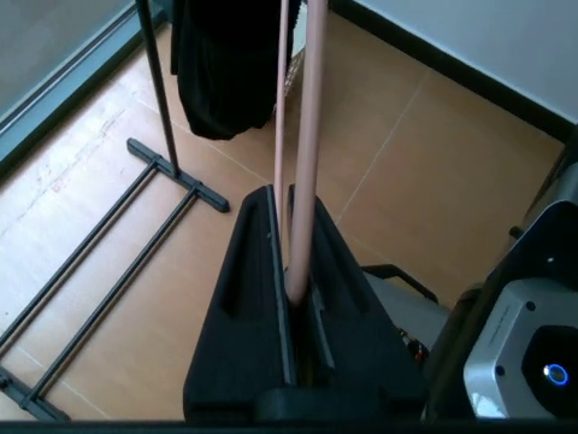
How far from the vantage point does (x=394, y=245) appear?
1309 mm

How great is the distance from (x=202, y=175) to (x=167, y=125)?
31.6 cm

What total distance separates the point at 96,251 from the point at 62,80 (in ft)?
1.993

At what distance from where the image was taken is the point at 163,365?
1051 millimetres

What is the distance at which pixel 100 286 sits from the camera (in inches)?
42.97

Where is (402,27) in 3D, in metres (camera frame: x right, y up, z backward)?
(0.423, 0.715, -1.519)

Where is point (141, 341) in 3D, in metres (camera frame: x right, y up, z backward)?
(-0.414, -0.349, -1.063)

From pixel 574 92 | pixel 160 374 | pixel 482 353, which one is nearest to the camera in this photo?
pixel 482 353

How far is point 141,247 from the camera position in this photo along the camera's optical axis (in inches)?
45.36

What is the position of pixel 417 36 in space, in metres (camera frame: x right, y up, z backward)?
(0.476, 0.677, -1.521)

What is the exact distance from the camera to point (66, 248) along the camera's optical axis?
111.2 cm

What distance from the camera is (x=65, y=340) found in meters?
1.025

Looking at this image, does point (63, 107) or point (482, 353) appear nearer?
point (482, 353)

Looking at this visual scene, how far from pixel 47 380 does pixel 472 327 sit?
41.82 inches

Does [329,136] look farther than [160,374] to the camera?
Yes

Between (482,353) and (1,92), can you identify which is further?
(1,92)

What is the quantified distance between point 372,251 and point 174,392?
0.728 metres

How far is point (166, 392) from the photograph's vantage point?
1.030m

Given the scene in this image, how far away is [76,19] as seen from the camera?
1207 millimetres

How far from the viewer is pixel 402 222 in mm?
1345

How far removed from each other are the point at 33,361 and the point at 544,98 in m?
1.843

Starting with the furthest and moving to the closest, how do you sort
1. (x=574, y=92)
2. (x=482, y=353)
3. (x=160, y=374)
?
(x=574, y=92) > (x=160, y=374) > (x=482, y=353)

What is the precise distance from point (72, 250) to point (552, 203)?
3.788ft
